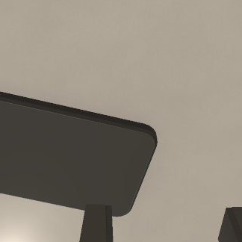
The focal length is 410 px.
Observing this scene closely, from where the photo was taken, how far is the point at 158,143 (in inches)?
9.24

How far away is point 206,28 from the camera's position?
0.196 m

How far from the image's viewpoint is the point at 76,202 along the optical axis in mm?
250

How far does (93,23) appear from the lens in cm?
19.4

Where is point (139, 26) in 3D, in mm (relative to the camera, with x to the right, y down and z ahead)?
(9, -45, 195)

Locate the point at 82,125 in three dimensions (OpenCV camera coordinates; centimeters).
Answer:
(-2.1, 0.3, 21.8)

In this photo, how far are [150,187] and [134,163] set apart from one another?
3.0 cm

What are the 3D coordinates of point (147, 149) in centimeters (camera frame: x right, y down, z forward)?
(1.5, 1.6, 22.7)

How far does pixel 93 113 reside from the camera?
8.67 inches

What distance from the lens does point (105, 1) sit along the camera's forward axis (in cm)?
18.8

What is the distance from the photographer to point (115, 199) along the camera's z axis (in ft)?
0.815

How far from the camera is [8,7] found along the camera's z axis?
0.189 meters

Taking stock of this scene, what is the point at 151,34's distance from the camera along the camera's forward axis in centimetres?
19.8
